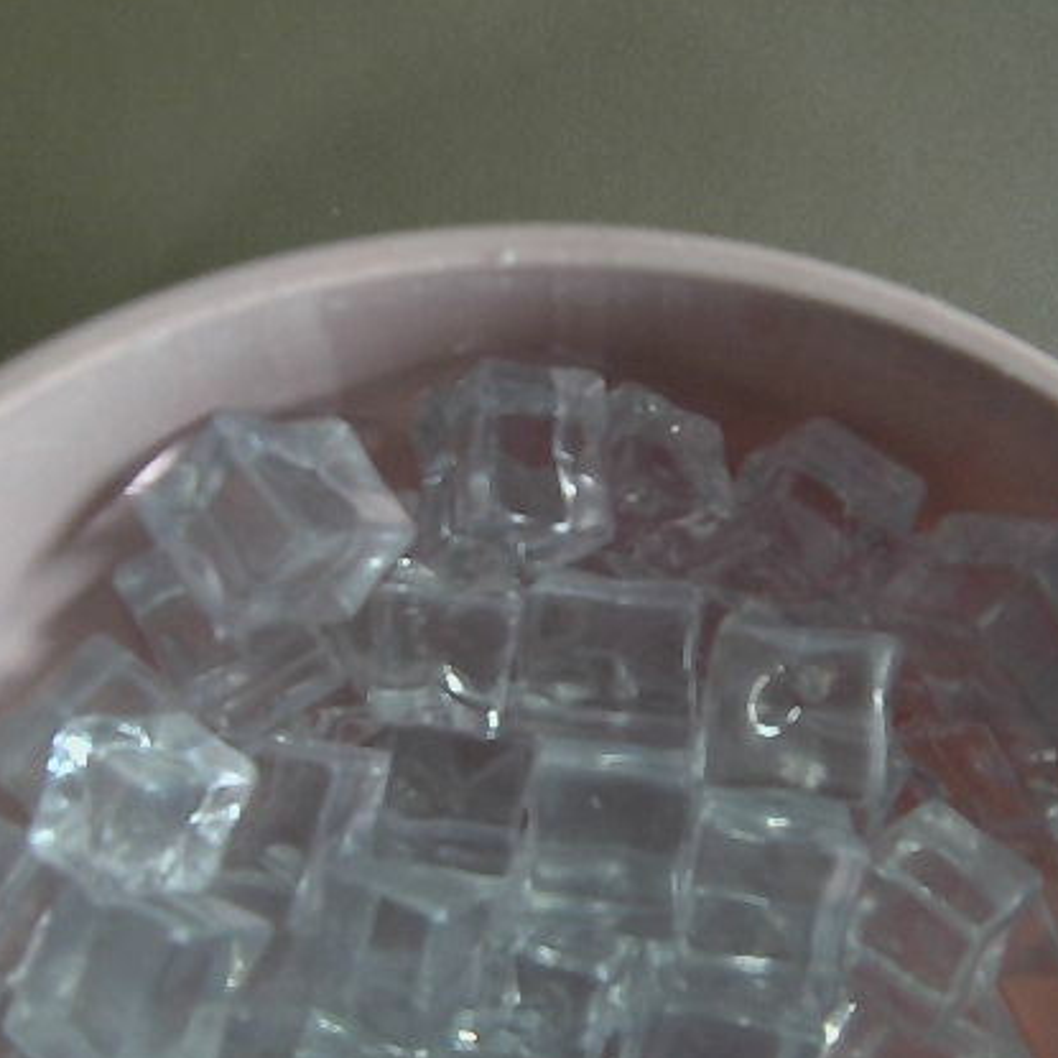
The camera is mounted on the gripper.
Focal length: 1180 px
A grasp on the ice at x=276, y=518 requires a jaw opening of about 2.8 centimetres.
